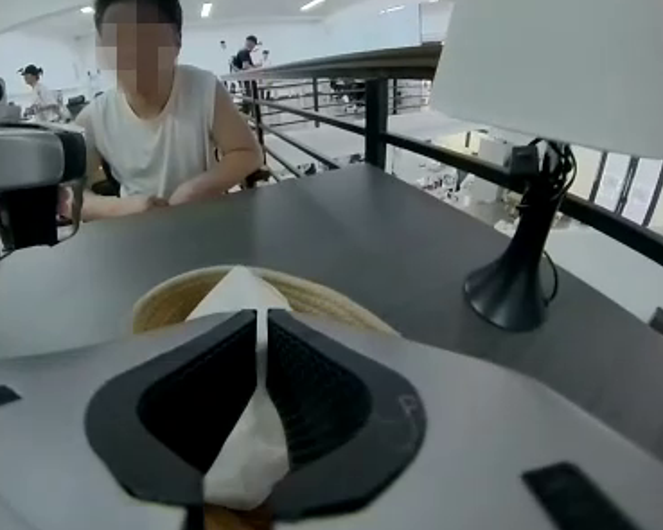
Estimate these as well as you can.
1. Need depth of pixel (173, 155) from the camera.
541 millimetres
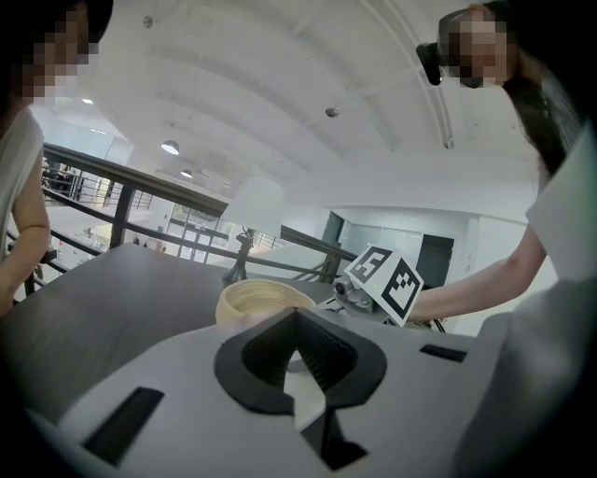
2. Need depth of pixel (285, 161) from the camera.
3803 millimetres
